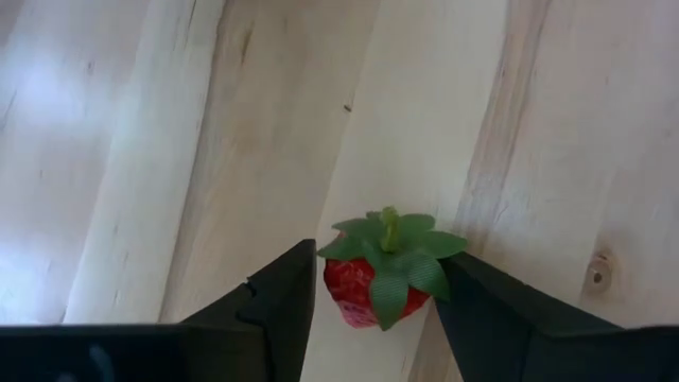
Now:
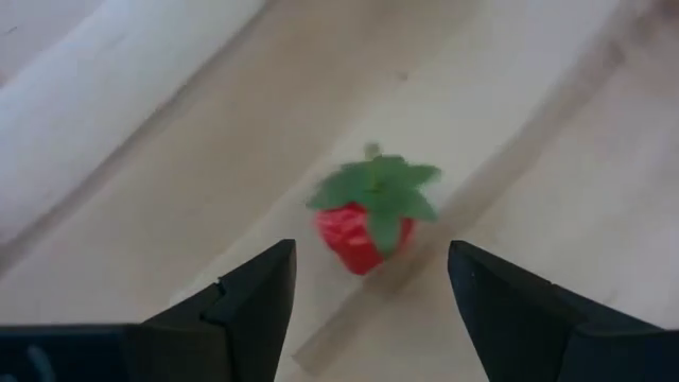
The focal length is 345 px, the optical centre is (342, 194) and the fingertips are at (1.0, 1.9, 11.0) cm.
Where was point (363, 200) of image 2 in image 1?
[373, 257]
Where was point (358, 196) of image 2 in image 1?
[368, 253]
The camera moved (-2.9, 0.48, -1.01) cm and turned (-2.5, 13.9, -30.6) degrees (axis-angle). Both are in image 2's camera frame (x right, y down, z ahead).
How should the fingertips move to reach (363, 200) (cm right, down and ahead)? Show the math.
Match in image 1: (373, 257)
Lens distortion: small
With the camera's turn undone = (373, 257) rotated by (2.5, -13.9, 30.6) degrees = (260, 228)
Shift in x = 260 - 363 = -103 px
Pixels from centre = 260 - 342 = -82 px
Depth = (focal length * move right - pixels from centre * move ahead) / shift = (345 * (-2.9) - (-82) * (-1.01)) / (-103) = (-1000.5 - 82.82) / (-103) = -1083.32 / (-103) = 10.5 cm
Right of the camera = (x - centre x) * depth / focal length = (363 - 342) * 10.5 / 345 = 0.6 cm
Down from the camera = (y - centre y) * depth / focal length = (200 - 194) * 10.5 / 345 = 0.2 cm
Offset = (right, down, depth) - fingertips = (0.6, 0.2, 10.5) - (1.0, 1.9, 11.0) = (-0.4, -1.7, -0.5) cm
Is that point where the fingertips would close? maybe
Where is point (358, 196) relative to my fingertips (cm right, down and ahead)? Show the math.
Match in image 1: (368, 253)
Lens distortion: small
With the camera's turn undone = (368, 253) rotated by (2.5, -13.9, 30.6) degrees = (257, 222)
Shift in x = 257 - 358 = -101 px
Pixels from centre = 257 - 342 = -85 px
Depth = (focal length * move right - pixels from centre * move ahead) / shift = (345 * (-2.9) - (-85) * (-1.01)) / (-101) = (-1000.5 - 85.85) / (-101) = -1086.35 / (-101) = 10.8 cm
Right of the camera = (x - centre x) * depth / focal length = (358 - 342) * 10.8 / 345 = 0.5 cm
Down from the camera = (y - centre y) * depth / focal length = (196 - 194) * 10.8 / 345 = 0.1 cm
Offset = (right, down, depth) - fingertips = (0.5, 0.1, 10.8) - (1.0, 1.9, 11.0) = (-0.5, -1.8, -0.2) cm
Is that point where the fingertips would close? maybe
